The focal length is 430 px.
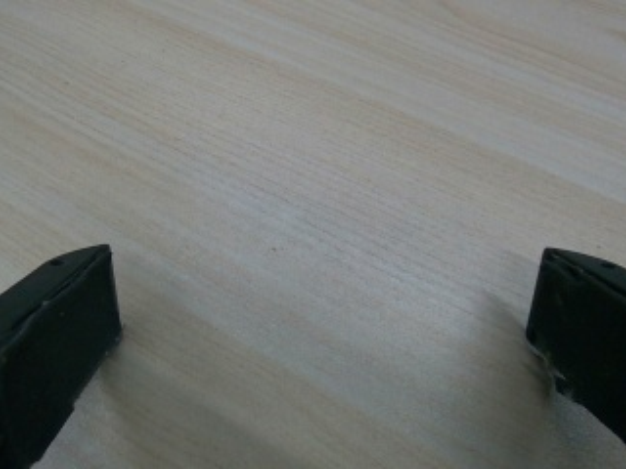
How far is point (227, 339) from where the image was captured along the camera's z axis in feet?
0.319

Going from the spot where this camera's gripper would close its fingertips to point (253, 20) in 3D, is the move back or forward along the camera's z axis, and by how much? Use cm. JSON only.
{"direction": "forward", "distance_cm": 3.2}

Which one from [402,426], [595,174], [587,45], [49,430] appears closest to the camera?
[49,430]

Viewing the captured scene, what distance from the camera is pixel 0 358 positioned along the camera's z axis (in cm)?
5.1

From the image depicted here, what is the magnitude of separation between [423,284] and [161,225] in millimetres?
68

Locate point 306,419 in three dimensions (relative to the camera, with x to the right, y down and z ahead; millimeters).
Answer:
(-2, 40, 91)

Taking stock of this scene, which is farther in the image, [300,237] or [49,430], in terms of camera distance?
[300,237]

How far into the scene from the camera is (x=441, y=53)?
0.141m

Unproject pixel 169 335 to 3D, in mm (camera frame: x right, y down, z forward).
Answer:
(-33, 23, 97)

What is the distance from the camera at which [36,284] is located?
0.210 feet

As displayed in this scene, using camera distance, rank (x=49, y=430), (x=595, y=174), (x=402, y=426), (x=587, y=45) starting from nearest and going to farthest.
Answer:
1. (x=49, y=430)
2. (x=402, y=426)
3. (x=595, y=174)
4. (x=587, y=45)

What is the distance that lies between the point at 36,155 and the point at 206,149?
0.160 feet

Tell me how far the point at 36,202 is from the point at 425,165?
0.107 meters

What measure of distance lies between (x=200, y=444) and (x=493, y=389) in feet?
0.212

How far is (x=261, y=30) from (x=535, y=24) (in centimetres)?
9.4

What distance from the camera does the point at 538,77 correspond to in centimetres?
13.9

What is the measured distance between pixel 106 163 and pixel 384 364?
9.1 centimetres

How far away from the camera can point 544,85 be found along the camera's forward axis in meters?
0.138

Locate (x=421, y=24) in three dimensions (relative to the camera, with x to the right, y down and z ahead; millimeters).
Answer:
(37, -72, 147)

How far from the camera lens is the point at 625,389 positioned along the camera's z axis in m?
0.068

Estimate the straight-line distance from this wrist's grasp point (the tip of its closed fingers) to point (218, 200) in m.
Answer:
0.031

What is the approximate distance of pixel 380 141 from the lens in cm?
12.4

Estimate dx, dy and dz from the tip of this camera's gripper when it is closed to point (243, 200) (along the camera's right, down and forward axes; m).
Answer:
(-0.020, -0.016, 0.000)

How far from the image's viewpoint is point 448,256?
0.359 feet

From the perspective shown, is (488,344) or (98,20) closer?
(488,344)

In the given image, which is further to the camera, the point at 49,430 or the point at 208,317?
the point at 208,317

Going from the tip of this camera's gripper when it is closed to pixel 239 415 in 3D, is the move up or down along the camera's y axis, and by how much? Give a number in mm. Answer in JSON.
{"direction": "down", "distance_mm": 32}
